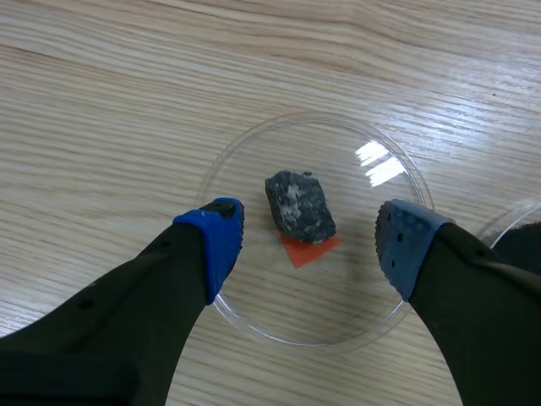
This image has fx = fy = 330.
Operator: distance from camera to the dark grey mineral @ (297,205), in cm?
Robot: 11.9
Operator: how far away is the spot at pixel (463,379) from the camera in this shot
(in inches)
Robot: 3.4
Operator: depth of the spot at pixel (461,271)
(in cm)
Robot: 8.5
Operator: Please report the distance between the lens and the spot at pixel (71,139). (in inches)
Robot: 5.5
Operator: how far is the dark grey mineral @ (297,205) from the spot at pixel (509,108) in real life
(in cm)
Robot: 9.5
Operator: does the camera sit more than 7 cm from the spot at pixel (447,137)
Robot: Yes
